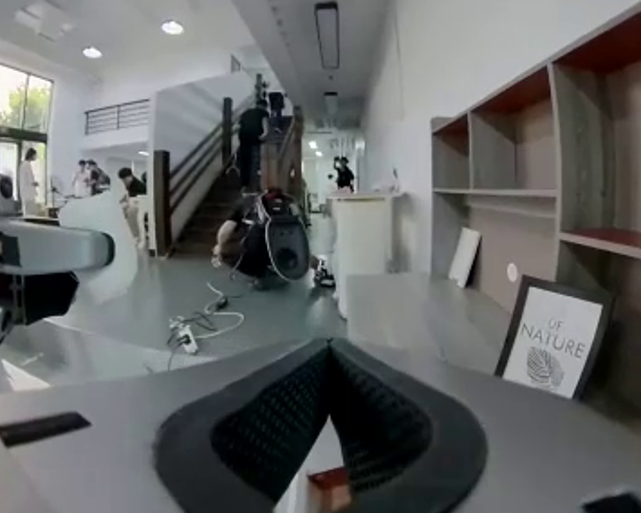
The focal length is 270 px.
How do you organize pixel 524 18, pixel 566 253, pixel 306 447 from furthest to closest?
1. pixel 524 18
2. pixel 566 253
3. pixel 306 447

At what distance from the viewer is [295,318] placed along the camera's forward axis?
5.617ft

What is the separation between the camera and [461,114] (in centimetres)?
62.3

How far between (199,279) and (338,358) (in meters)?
2.577

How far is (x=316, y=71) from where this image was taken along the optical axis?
10.893 feet

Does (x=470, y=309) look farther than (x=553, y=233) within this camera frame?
Yes

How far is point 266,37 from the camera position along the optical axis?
224.0 centimetres

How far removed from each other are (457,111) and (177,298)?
2.154 metres

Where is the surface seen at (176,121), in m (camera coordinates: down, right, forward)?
(-1.754, -1.992, 3.150)

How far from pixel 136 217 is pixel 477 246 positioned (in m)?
4.039

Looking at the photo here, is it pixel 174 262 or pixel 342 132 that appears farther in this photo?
pixel 342 132

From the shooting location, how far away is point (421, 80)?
1.275 meters

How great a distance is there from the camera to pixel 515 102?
473 millimetres

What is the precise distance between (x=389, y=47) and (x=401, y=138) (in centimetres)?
101.7

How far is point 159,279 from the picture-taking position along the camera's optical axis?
2.390m

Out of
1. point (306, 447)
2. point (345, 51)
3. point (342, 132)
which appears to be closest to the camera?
point (306, 447)

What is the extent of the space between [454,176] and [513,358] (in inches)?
27.34

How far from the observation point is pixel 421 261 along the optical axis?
1.558 meters

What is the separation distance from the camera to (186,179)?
11.398 ft

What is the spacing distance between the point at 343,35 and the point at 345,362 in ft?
11.228

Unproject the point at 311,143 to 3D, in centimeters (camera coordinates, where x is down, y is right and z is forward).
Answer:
(-193.3, -16.6, 439.9)

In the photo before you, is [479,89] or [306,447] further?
[479,89]

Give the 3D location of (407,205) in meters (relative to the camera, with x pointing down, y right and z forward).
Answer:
(-0.355, 0.618, 1.850)
